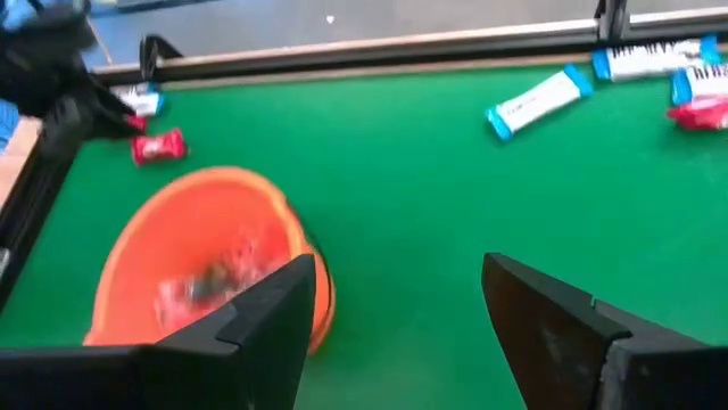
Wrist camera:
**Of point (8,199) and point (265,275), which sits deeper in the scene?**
Point (8,199)

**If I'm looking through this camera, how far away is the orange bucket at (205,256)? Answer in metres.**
0.332 metres

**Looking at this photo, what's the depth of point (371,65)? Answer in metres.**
0.447 metres

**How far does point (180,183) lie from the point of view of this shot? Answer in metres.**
0.286 metres

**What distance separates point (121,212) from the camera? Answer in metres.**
0.487 metres

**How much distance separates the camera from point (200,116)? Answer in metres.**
0.507 metres

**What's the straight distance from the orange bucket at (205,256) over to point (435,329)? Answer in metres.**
0.215 metres

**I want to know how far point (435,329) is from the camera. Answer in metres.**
0.324 metres

